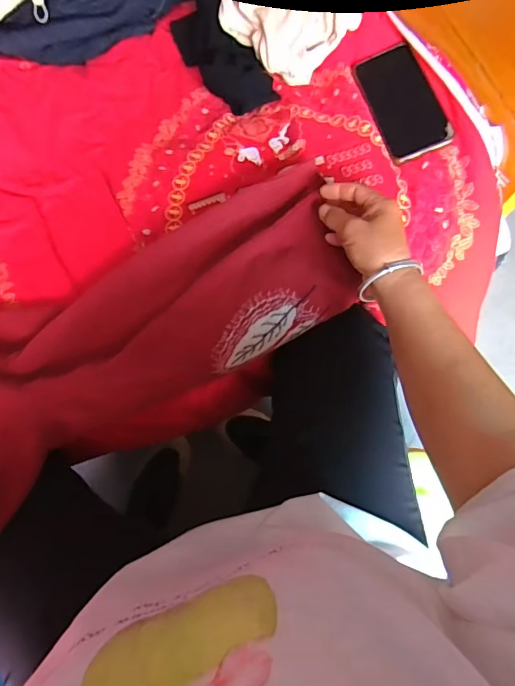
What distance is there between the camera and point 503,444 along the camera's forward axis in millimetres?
314

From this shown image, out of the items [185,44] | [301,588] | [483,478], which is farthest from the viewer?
[185,44]

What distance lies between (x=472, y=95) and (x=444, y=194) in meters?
0.121

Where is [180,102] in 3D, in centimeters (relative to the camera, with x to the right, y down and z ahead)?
(-10.6, -33.0, 59.8)

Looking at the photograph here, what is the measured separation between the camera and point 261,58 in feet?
1.898

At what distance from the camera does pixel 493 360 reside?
1.099 m

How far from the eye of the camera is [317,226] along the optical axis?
1.552 ft

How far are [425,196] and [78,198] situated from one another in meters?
0.415

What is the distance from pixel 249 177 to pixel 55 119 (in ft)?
0.969

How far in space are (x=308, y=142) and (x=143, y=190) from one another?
0.209 metres

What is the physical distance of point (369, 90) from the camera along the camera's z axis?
559 mm

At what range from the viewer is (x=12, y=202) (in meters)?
0.540

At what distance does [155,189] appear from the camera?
1.730 ft

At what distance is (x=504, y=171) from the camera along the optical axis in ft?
1.682

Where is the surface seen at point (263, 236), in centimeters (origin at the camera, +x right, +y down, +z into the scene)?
(0.7, -11.5, 47.0)

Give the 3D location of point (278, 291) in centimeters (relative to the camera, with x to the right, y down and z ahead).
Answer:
(2.1, -5.2, 44.6)

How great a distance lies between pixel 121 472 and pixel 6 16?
0.787 m

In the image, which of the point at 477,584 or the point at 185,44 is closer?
the point at 477,584

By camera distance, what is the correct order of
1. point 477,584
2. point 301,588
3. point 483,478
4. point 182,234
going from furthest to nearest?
point 182,234
point 483,478
point 301,588
point 477,584

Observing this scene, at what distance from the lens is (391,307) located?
38.9 cm

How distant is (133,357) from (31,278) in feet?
0.537

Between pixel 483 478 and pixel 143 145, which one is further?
pixel 143 145
